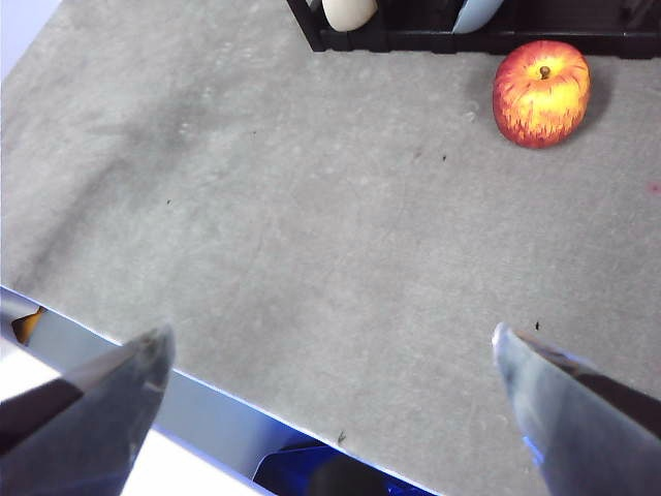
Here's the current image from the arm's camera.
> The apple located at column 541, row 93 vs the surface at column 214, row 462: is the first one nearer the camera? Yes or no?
Yes
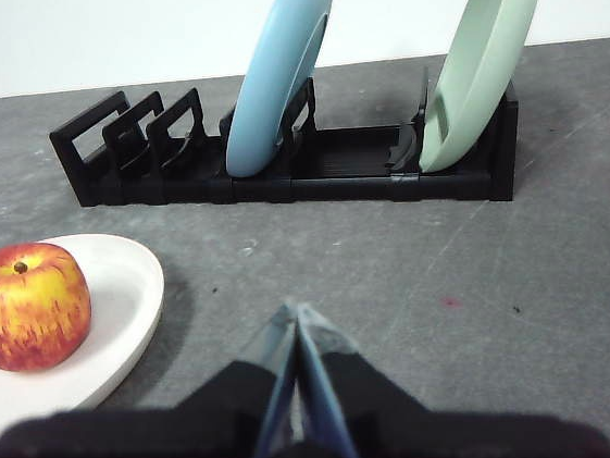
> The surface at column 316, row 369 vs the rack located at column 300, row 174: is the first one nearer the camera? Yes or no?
Yes
